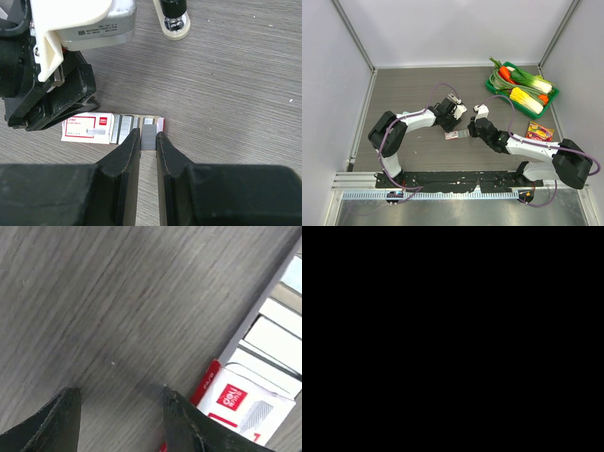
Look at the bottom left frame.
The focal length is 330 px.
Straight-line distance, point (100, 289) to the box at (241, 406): 3.1 inches.
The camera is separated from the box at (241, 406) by 5.6 inches.
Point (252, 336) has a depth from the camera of 5.4 inches.
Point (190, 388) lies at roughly 6.0 inches from the camera.
